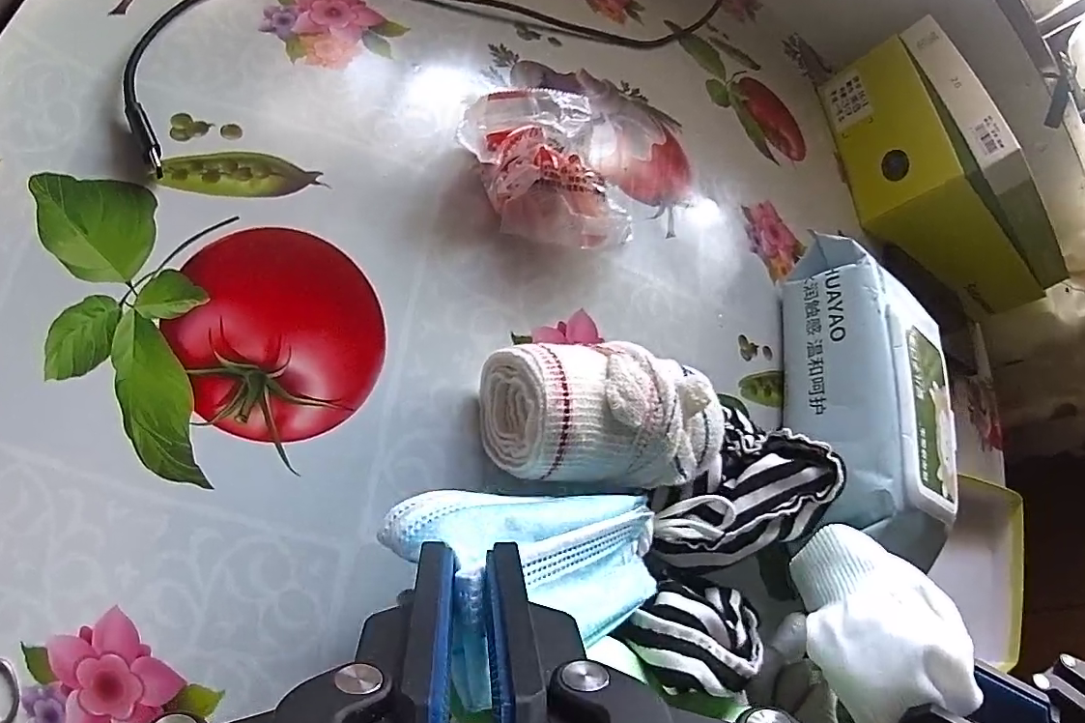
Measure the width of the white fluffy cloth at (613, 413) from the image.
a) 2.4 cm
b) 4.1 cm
b
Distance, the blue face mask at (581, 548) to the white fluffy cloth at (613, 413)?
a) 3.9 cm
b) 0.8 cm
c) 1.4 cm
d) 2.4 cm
a
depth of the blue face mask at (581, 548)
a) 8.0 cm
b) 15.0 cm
b
